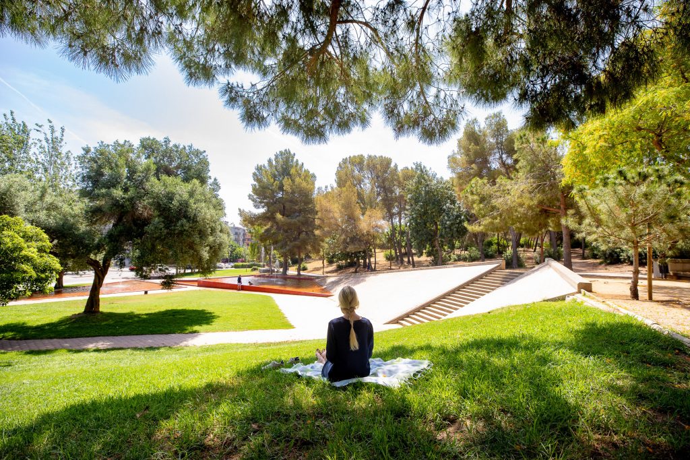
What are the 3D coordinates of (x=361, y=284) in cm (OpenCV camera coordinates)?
(124, 411, 2267)

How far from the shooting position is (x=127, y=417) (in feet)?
9.15

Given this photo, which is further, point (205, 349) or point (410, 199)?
point (410, 199)

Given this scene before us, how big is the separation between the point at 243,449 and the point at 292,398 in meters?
0.76

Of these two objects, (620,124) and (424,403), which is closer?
(424,403)

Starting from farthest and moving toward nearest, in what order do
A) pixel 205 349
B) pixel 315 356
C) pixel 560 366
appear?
1. pixel 205 349
2. pixel 315 356
3. pixel 560 366

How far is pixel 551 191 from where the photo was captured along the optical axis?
1641 centimetres

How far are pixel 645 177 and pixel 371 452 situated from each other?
34.4 feet

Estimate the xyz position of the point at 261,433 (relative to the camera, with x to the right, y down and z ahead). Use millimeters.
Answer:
(-656, 1591, 2352)

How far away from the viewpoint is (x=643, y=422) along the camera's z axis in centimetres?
222

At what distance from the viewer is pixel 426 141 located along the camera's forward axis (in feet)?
18.1

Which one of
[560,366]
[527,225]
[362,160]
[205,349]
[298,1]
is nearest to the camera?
[560,366]

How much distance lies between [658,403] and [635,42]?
389cm

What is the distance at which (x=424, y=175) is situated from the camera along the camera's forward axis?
30.3 m

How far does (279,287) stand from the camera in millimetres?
24641

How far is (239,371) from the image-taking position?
13.8 feet

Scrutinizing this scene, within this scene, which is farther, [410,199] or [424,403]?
[410,199]

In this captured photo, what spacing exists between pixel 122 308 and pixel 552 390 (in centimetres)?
1933

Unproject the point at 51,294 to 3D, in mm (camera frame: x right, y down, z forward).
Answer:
(-19593, 4319, 20078)

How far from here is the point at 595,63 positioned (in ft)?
12.2

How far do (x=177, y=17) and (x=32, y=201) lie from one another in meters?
12.1

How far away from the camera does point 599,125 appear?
26.0 feet

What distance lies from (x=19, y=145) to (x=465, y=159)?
3449cm
